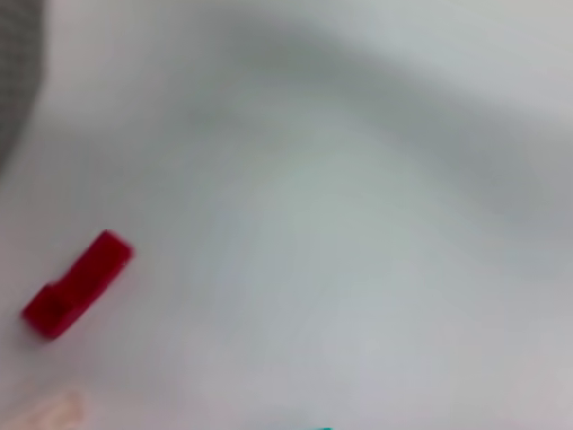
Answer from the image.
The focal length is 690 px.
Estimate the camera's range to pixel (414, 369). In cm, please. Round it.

about 31 cm

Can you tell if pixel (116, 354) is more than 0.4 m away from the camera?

no

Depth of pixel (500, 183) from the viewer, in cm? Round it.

about 39 cm

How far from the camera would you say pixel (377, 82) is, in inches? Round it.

about 16 in

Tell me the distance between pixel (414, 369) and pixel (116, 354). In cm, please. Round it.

about 13 cm

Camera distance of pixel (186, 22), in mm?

about 403 mm

